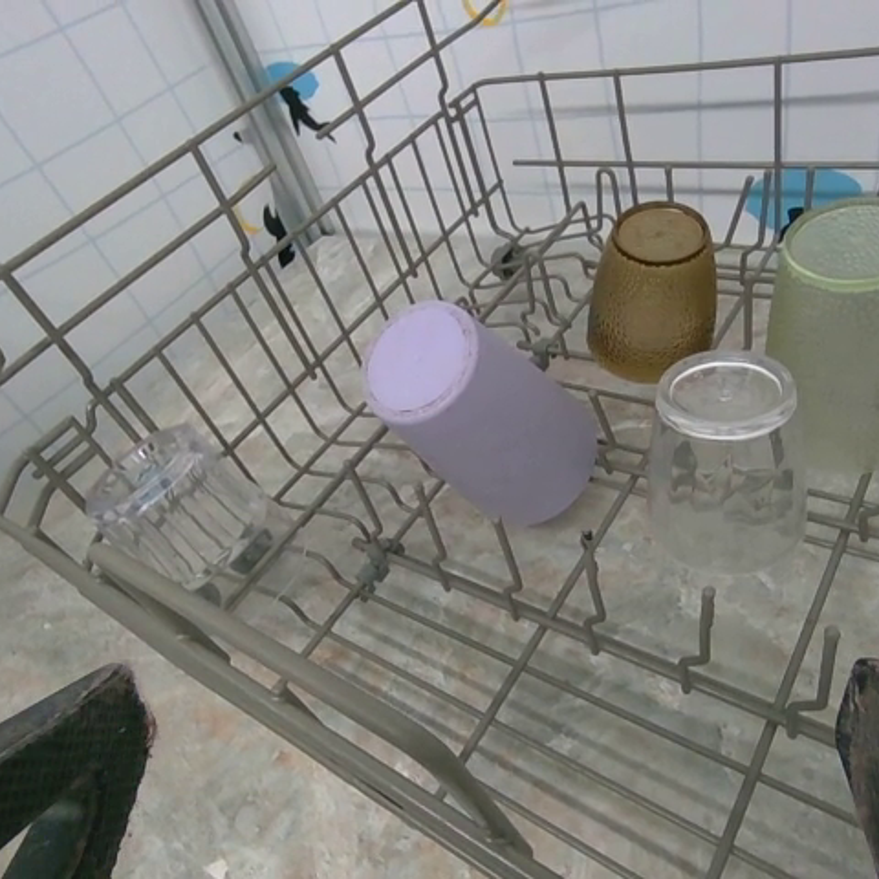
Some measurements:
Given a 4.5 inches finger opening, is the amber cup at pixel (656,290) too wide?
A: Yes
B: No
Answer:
B
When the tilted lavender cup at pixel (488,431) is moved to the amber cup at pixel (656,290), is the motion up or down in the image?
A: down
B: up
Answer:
B
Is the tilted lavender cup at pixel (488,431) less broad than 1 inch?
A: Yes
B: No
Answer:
B
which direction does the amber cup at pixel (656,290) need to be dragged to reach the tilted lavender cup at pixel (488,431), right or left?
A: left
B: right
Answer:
A
